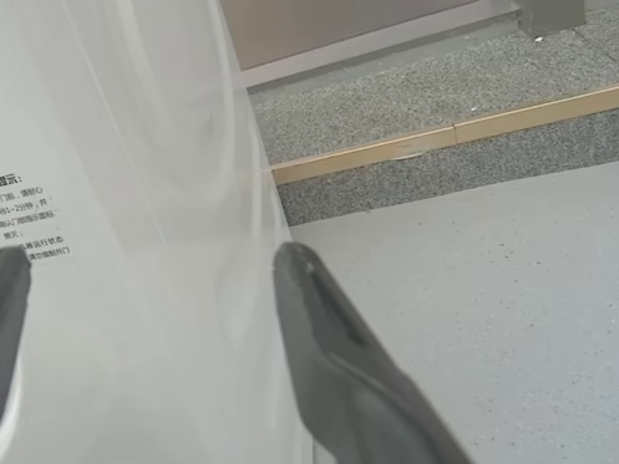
Please report the distance between the lens and pixel 218,239.
=> It's 46.2 cm away.
Please report the distance between the lens and pixel 168,378.
=> It's 32.6 cm away.
Please report the distance between the lens and pixel 294,151.
=> It's 100.4 cm away.
Please report the distance between the lens and pixel 196,285.
=> It's 38.3 cm away.
